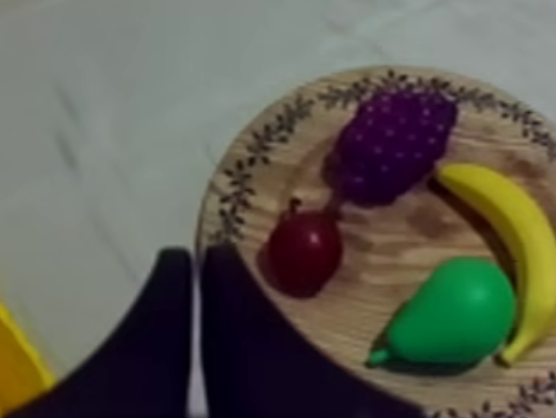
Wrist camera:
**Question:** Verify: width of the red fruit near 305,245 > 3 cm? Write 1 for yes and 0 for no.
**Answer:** 1

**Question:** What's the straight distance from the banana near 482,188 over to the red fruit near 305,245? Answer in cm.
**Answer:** 14.5

